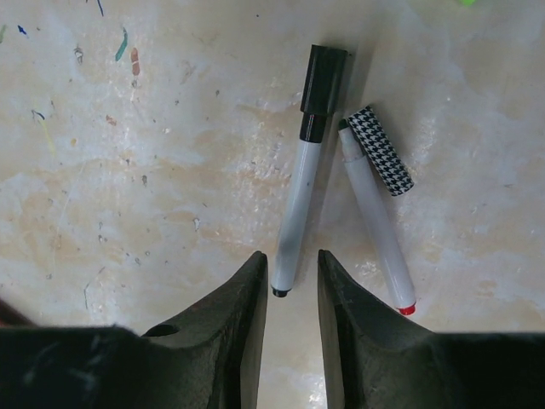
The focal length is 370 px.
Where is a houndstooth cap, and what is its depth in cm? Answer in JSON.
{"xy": [378, 151], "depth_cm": 13.6}
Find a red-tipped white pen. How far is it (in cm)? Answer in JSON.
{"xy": [377, 226], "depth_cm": 15.0}
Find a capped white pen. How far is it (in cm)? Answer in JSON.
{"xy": [303, 197], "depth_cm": 14.9}
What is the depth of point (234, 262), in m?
0.17
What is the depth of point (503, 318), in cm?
16.0
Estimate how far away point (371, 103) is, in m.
0.14
